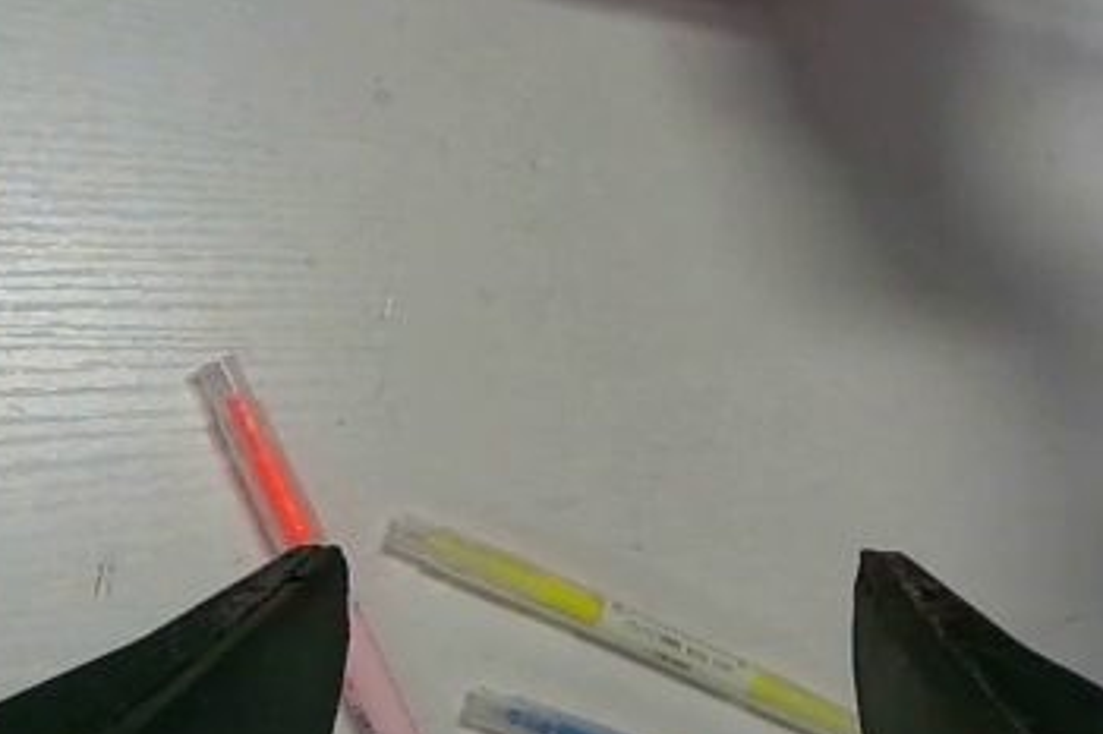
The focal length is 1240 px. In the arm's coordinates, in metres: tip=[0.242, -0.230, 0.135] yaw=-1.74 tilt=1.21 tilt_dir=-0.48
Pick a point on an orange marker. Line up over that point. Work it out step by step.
Orange marker: pixel (379, 710)
Spot straight below the gripper: (224, 626)
Offset right in the picture ≈ 0.032 m
Offset up in the picture ≈ -0.016 m
Picture right, in the arm's axes = (cos(yaw), sin(yaw)) = (cos(-1.74), sin(-1.74)) = (-0.168, -0.986)
Picture up, in the arm's axes = (-sin(yaw), cos(yaw)) = (0.986, -0.168)
Move = offset right × picture right + offset up × picture up = 0.032 × (-0.168, -0.986) + (-0.016) × (0.986, -0.168) = (-0.021, -0.029) m
Target = tip + move = (0.242, -0.230) + (-0.021, -0.029) = (0.221, -0.259) m
Length of the move = √((-0.021)² + (-0.029)²) = 0.036 m
Lined up already (within 0.02 m)? 0.036 ≥ 0.02, so no
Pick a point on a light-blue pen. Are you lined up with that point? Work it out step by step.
Light-blue pen: pixel (518, 722)
Spot straight below the gripper: (224, 626)
Offset right in the picture ≈ 0.067 m
Offset up in the picture ≈ -0.018 m
Picture right, in the arm's axes = (cos(yaw), sin(yaw)) = (cos(-1.74), sin(-1.74)) = (-0.168, -0.986)
Picture up, in the arm's axes = (-sin(yaw), cos(yaw)) = (0.986, -0.168)
Move = offset right × picture right + offset up × picture up = 0.067 × (-0.168, -0.986) + (-0.018) × (0.986, -0.168) = (-0.029, -0.063) m
Target = tip + move = (0.242, -0.230) + (-0.029, -0.063) = (0.213, -0.293) m
Length of the move = √((-0.029)² + (-0.063)²) = 0.069 m
Lined up (within 0.02 m)? 0.069 ≥ 0.02, so no
